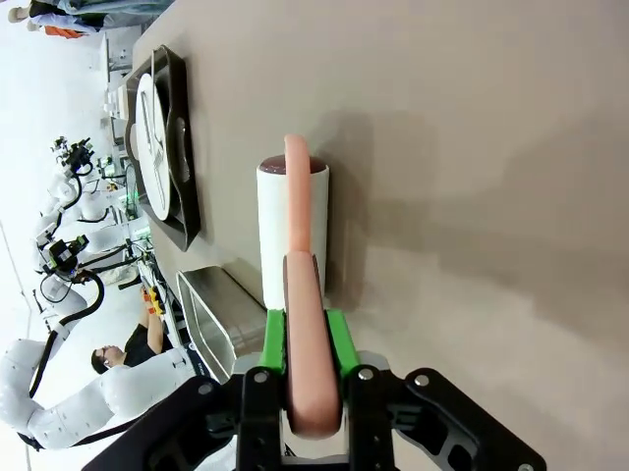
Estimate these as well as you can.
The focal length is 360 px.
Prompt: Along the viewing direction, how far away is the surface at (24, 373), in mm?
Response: 672 mm

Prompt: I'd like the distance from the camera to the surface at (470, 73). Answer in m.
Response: 0.130 m

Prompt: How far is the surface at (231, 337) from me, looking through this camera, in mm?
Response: 310 mm

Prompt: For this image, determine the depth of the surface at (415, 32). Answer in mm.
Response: 144 mm

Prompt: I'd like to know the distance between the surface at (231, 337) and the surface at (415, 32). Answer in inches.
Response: 11.0 in

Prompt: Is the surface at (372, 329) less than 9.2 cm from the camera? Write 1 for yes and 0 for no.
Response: 0

